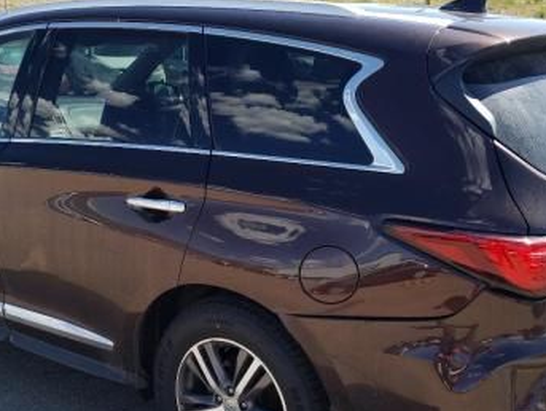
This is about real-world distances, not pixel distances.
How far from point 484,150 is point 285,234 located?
0.71 m

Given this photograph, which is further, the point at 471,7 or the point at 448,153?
the point at 471,7

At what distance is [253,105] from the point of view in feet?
10.8

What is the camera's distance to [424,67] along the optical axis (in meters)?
2.97

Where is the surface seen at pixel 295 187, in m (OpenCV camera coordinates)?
(0.08, -0.06, 3.03)

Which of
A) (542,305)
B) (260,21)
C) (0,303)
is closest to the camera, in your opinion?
(542,305)

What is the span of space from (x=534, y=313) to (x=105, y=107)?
6.43 ft

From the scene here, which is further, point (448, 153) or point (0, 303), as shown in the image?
point (0, 303)

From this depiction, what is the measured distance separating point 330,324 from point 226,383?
2.01ft

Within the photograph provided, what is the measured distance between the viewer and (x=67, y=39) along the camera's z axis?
12.8 feet

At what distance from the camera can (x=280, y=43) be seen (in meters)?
3.27

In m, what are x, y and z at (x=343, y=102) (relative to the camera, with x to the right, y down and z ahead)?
(0.24, -0.36, 3.07)

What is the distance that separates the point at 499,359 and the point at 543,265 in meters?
0.32

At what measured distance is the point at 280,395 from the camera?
313cm

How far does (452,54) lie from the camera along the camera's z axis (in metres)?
2.98

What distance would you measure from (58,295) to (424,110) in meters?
1.83

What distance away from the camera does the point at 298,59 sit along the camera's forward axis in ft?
10.6

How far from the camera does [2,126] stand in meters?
4.03

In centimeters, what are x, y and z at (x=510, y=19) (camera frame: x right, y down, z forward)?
(92, -72, 348)

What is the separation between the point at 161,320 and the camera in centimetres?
355

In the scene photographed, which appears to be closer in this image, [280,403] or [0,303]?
[280,403]

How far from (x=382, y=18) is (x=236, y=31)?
57 cm

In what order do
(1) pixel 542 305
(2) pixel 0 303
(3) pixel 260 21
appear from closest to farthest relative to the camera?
(1) pixel 542 305 < (3) pixel 260 21 < (2) pixel 0 303
